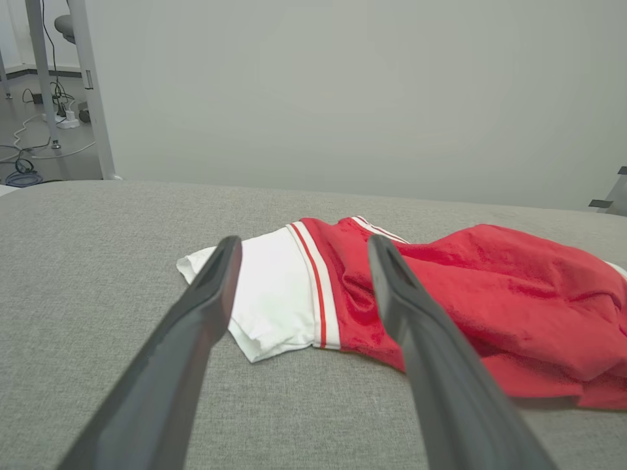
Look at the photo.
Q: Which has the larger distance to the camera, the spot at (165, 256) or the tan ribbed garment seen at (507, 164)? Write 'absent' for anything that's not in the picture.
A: absent
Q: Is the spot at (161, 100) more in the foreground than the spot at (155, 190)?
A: no
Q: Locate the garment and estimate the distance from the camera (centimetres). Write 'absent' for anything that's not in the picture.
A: (494, 306), 23.9 centimeters
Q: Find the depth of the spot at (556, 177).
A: ~76.5 centimeters
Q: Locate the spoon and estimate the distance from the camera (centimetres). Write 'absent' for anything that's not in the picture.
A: absent
